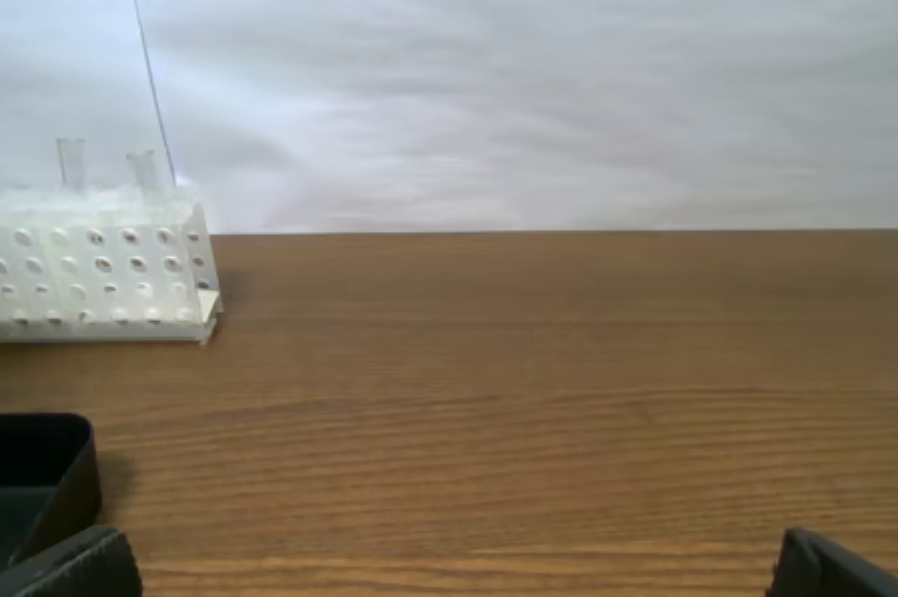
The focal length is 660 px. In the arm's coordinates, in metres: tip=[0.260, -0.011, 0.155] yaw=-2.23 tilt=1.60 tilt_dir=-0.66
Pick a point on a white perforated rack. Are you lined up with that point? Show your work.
White perforated rack: at (59, 271)
Going straight down, the gripper lands: below the picture
Offset right in the picture ≈ -0.278 m
Offset up in the picture ≈ 0.305 m
Picture right, in the arm's axes = (cos(yaw), sin(yaw)) = (cos(-2.23), sin(-2.23)) = (-0.612, -0.790)
Picture up, in the arm's axes = (-sin(yaw), cos(yaw)) = (0.790, -0.612)
Move = offset right · picture right + offset up · picture up = -0.278 · (-0.612, -0.790) + 0.305 · (0.790, -0.612) = (0.411, 0.033) m
Goal = tip + move = (0.260, -0.011) + (0.411, 0.033) = (0.671, 0.022) m
Distance to move = √(0.411² + 0.033²) = 0.412 m
Lined up (within 0.02 m)? 0.412 ≥ 0.02, so no
